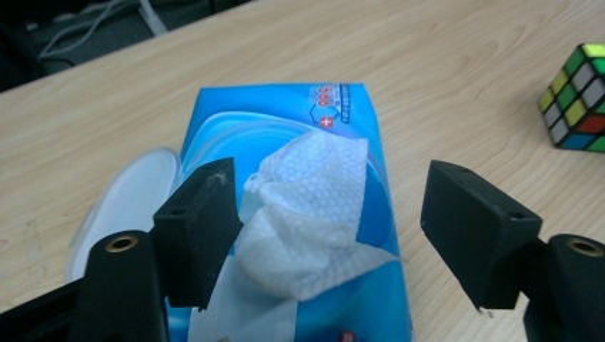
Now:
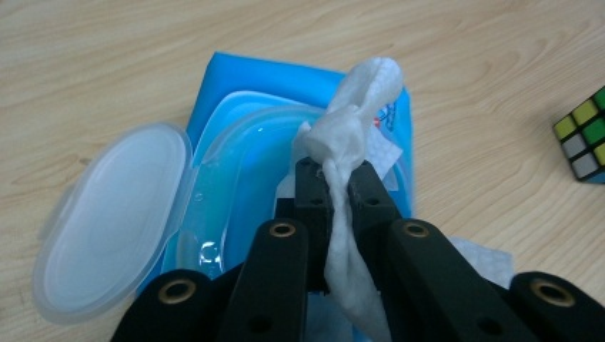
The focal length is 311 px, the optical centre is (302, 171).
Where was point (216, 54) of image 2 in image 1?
[202, 89]
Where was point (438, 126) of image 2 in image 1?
[421, 119]
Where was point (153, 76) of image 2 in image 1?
[166, 117]
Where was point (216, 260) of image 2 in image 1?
hidden
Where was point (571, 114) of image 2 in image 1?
[550, 87]
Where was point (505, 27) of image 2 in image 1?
[481, 22]
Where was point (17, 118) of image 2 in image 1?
[65, 166]
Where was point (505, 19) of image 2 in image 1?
[481, 14]
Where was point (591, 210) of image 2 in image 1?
[586, 173]
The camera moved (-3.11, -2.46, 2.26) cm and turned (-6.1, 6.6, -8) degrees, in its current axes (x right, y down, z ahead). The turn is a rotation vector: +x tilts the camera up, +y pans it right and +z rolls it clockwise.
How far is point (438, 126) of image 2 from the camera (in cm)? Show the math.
Same point in image 1: (421, 119)
Lens distortion: small
With the camera's turn undone = (421, 119) rotated by (6.1, -6.6, 8) degrees = (392, 101)
Shift in x = 392 - 438 = -46 px
Pixels from centre = 392 - 302 = 90 px
Depth = (focal length * move right - pixels from centre * move ahead) / shift = (311 * (-3.11) - 90 * 2.26) / (-46) = (-967.21 - 203.4) / (-46) = -1170.61 / (-46) = 25.4 cm
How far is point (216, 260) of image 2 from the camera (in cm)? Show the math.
Same point in image 1: hidden, so can't triangulate
Depth: about 11.0 cm
